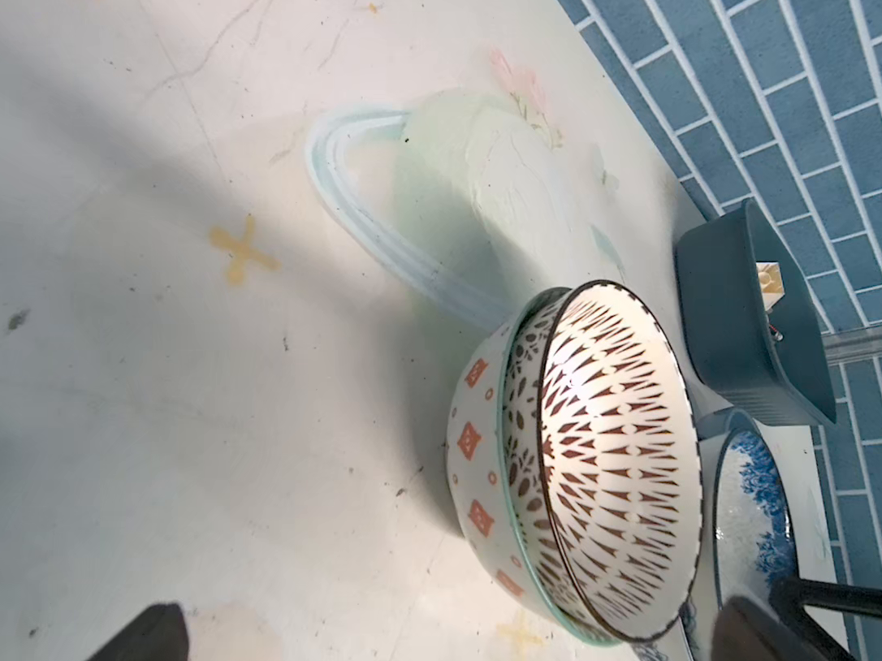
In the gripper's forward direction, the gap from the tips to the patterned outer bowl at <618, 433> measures five inches.
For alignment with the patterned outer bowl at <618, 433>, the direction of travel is right.
